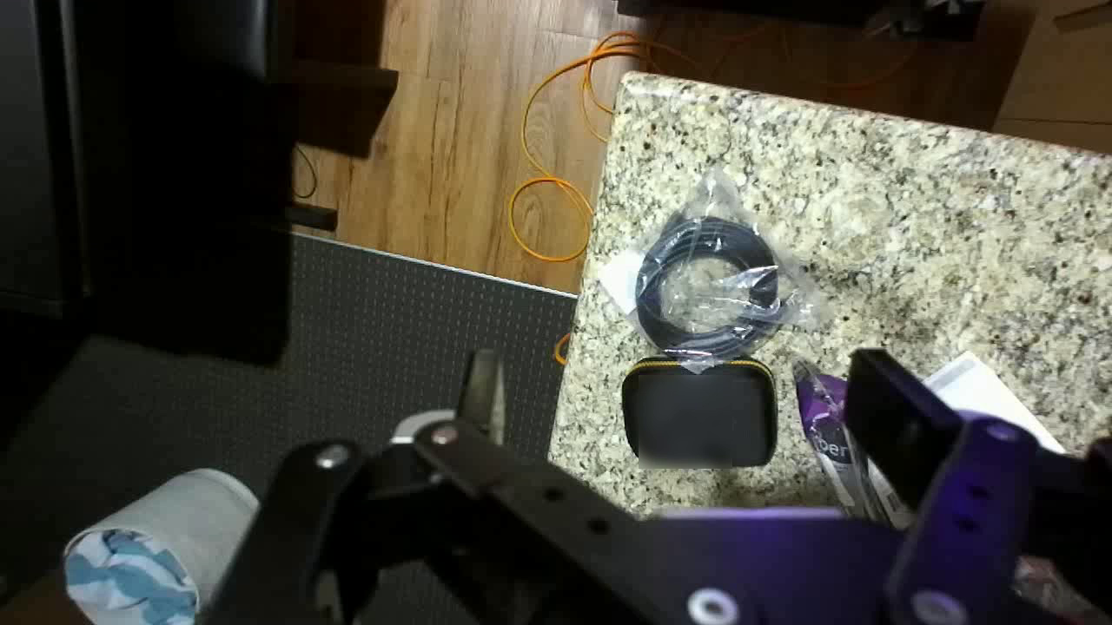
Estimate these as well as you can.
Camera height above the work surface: 23.4in
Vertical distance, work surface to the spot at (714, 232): 1.2in
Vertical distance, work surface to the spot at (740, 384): 2.2in
